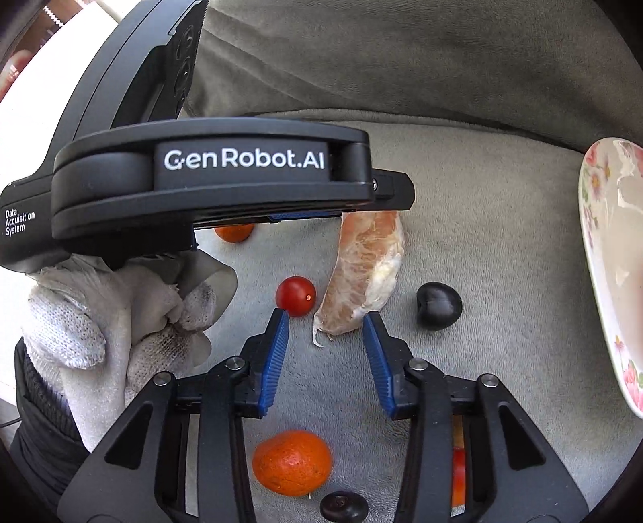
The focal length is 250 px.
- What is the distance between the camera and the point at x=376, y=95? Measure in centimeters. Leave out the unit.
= 15.1
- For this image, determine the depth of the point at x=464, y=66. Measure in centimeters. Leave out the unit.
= 9.1
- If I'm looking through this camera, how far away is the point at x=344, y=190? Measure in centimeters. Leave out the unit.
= 6.5
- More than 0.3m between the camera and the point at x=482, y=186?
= nope
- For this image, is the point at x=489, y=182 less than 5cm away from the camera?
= nope
